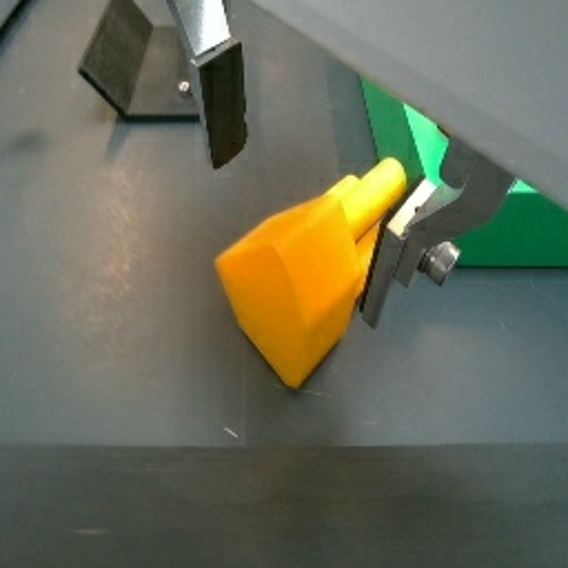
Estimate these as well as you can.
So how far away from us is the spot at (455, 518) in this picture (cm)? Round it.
12 cm

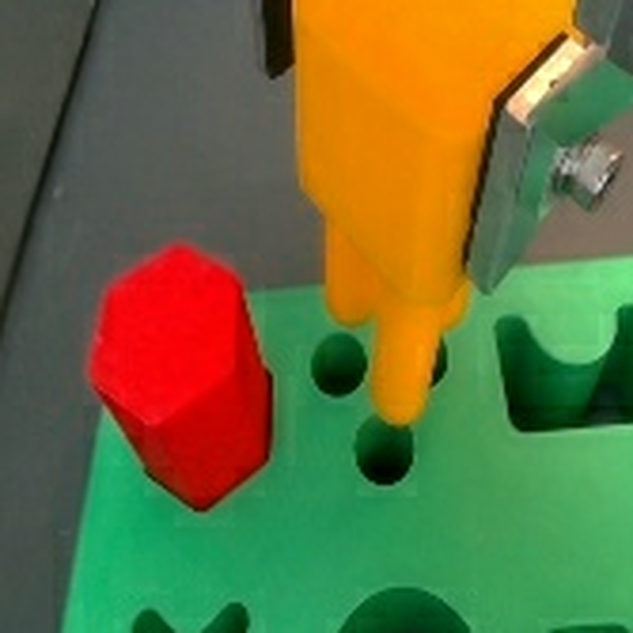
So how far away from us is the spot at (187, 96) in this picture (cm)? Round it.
39 cm

